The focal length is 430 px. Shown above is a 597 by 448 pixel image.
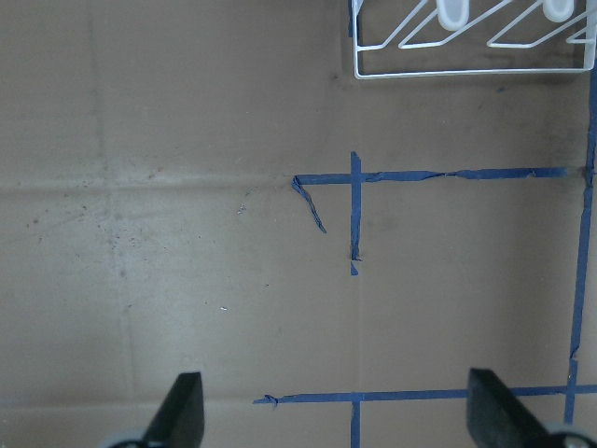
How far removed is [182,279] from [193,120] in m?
0.165

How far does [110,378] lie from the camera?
0.475 metres

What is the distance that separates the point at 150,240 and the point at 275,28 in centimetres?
24.7

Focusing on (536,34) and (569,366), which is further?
(569,366)

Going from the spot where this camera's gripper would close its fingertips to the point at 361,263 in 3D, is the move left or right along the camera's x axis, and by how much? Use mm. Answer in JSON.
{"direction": "right", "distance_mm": 50}

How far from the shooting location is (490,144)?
43.7 cm

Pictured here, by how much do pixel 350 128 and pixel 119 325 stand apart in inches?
12.64

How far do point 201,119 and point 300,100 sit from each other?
0.101 m

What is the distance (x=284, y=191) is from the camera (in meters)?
0.443

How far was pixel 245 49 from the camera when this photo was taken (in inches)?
16.51

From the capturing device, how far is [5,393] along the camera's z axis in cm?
47.6

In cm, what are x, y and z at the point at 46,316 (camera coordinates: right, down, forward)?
(-27.6, 10.2, 46.2)

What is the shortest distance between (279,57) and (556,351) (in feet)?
1.418

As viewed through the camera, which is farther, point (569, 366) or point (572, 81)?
point (569, 366)

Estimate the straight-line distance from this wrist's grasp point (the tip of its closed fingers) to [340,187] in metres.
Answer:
0.300

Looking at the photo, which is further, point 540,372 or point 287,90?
point 540,372

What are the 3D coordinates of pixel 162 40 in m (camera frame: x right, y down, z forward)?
(-0.136, -0.175, 0.417)

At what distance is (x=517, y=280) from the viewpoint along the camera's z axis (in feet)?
1.513

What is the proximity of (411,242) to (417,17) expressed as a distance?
0.728 feet

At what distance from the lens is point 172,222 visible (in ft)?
1.466

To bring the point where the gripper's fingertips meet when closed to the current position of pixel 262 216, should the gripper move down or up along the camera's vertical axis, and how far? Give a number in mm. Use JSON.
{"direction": "up", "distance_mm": 66}

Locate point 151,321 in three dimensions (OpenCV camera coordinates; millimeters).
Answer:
(-164, 108, 464)

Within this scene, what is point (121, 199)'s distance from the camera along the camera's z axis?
17.39 inches

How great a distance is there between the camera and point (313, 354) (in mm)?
473

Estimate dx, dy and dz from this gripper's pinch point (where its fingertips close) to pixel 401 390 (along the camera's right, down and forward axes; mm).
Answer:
(98, 129, 322)
